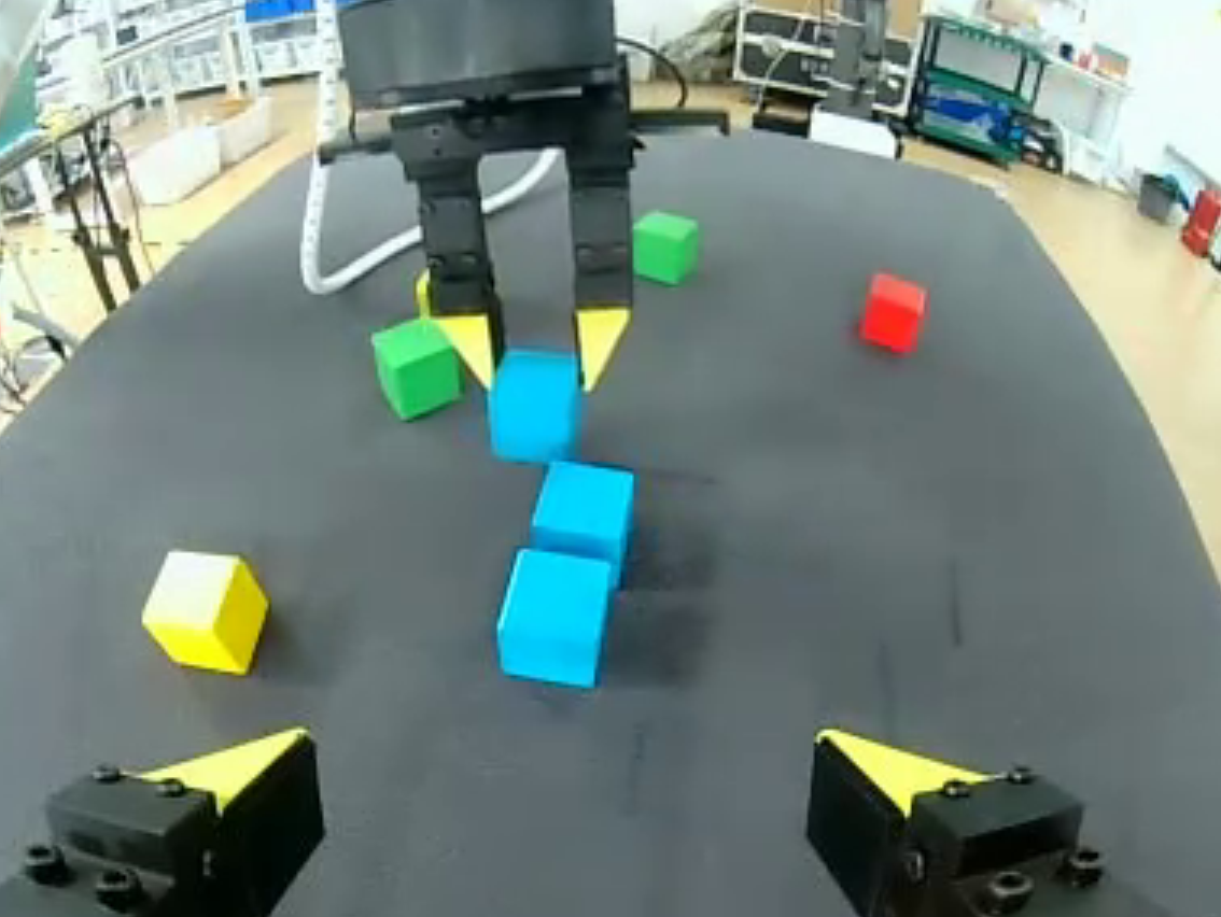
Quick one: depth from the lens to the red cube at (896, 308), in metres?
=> Its depth is about 0.329 m.
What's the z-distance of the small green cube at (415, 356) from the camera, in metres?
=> Close to 0.279 m.
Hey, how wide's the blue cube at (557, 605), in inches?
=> 1.2 in
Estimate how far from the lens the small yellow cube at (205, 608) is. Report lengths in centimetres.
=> Estimated at 19.1 cm.
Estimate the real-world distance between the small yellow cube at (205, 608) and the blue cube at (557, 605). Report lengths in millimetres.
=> About 113 mm apart.
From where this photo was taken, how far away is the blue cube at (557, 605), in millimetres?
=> Approximately 200 mm.
